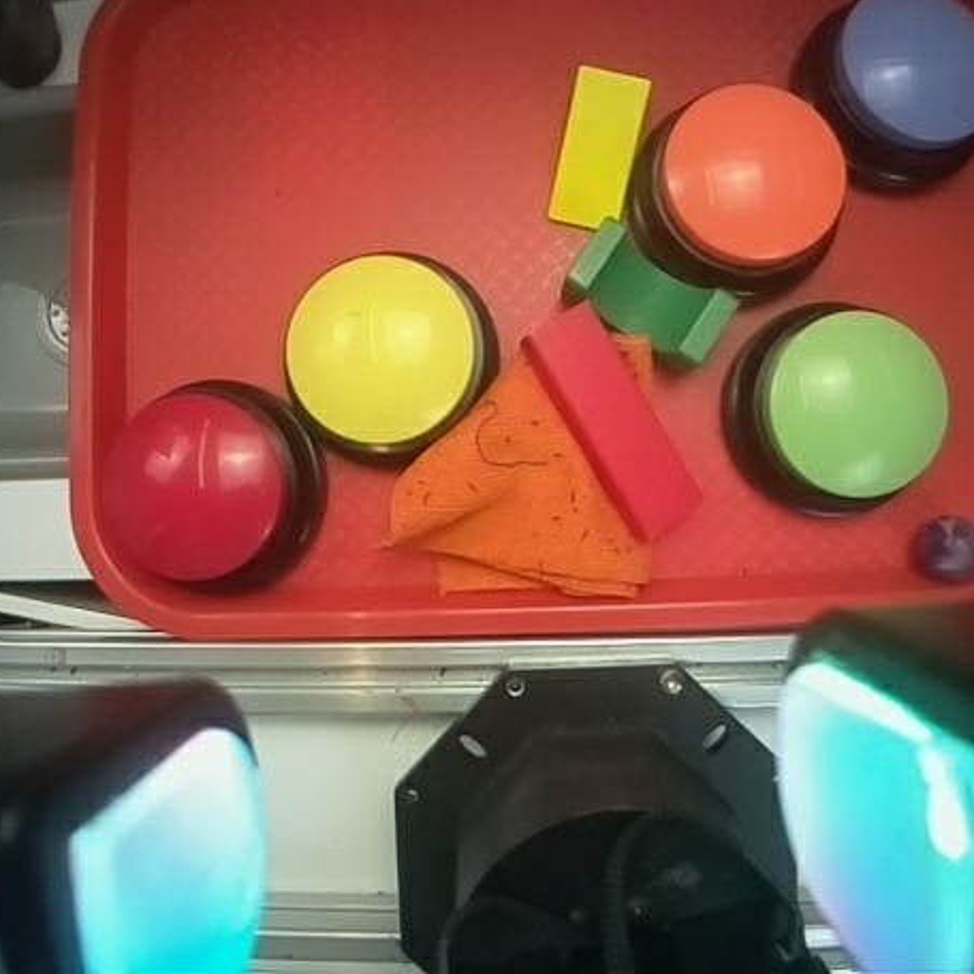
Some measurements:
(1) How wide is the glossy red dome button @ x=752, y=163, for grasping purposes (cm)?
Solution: Roughly 7.2 cm.
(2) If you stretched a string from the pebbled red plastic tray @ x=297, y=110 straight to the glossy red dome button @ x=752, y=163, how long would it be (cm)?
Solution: Roughly 19.0 cm.
